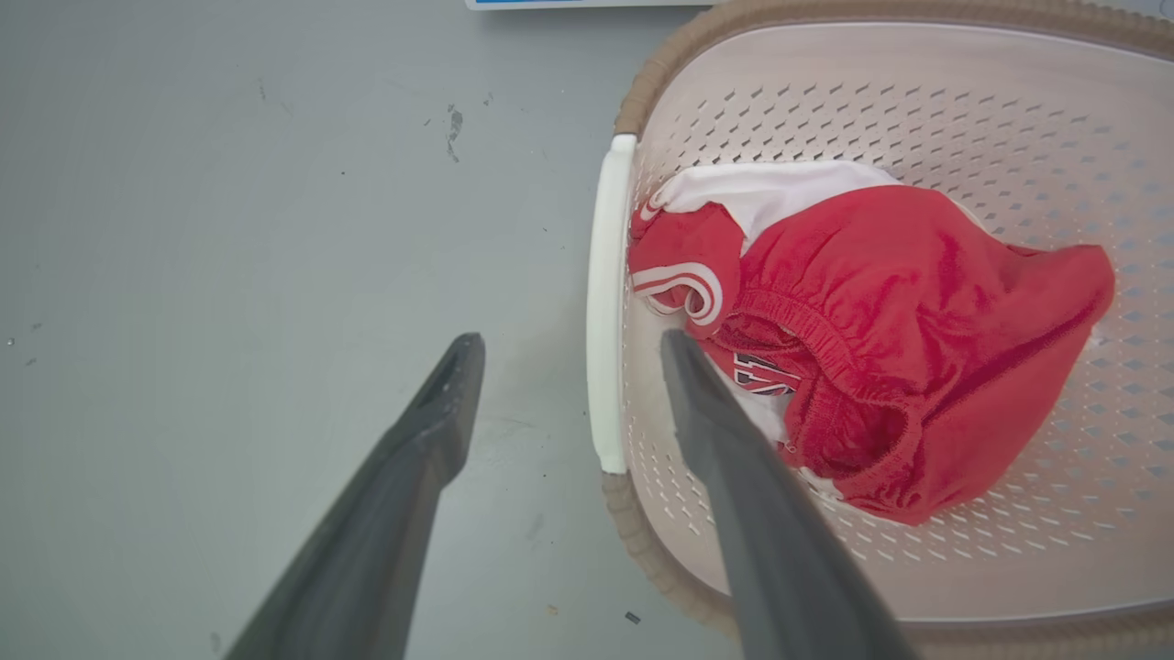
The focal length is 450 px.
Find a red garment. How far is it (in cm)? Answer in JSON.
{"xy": [923, 319], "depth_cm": 24.0}
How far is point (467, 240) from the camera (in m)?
0.33
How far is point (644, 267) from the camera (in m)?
0.29
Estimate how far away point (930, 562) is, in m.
0.21
